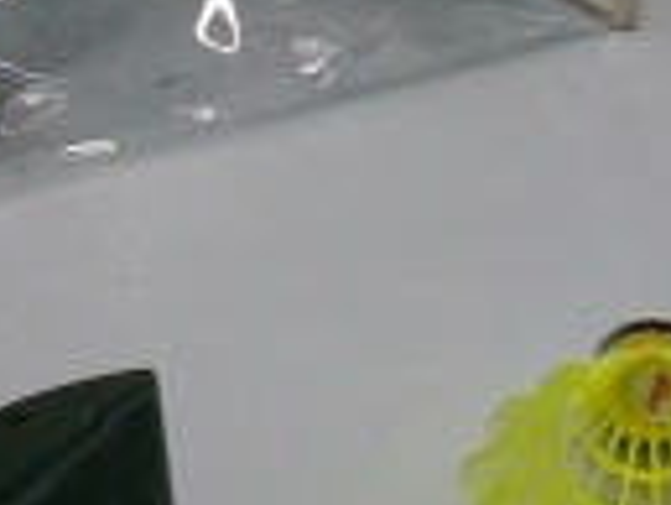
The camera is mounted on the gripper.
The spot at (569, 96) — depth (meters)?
0.364 m.
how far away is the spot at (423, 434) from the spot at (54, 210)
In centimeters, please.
12.3 cm.
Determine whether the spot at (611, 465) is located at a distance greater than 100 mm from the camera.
Yep.
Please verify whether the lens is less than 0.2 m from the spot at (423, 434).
Nope.
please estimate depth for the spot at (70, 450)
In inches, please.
3.1 in.
